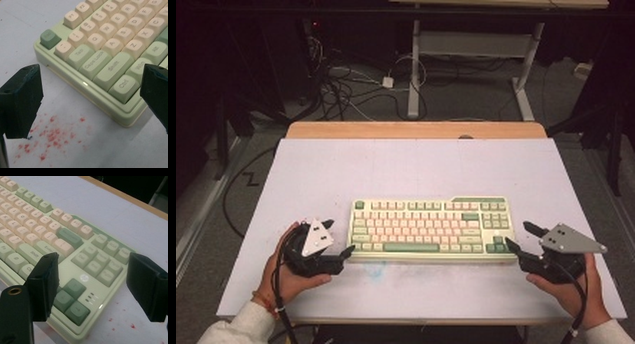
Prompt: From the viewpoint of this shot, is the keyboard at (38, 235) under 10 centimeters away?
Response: no

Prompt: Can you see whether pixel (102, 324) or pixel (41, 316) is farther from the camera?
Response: pixel (102, 324)

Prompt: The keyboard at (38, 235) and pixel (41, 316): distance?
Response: 15.4 centimeters

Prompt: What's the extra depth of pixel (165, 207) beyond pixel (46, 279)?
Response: 141.8 centimeters

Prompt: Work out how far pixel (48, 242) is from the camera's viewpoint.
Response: 20.4 centimeters

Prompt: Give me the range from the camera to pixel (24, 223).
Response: 22.0 centimeters

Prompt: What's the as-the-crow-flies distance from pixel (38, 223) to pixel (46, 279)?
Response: 17.0 centimeters

